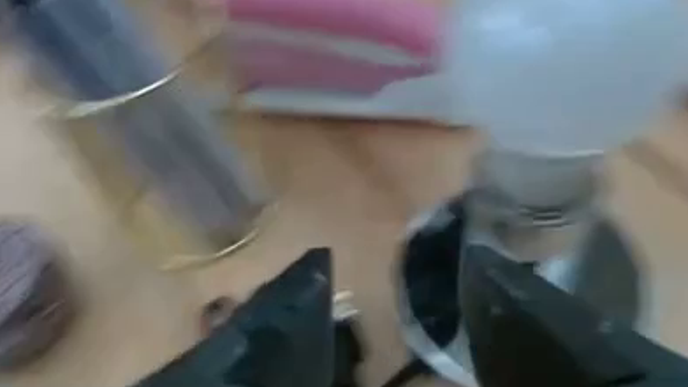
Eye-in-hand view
* **end effector lateral offset to the round socket disc near (611,285):** right by 9.1 centimetres
* **the round socket disc near (611,285) forward separation from the gripper tips along the gripper's pointing direction:** 9.9 centimetres
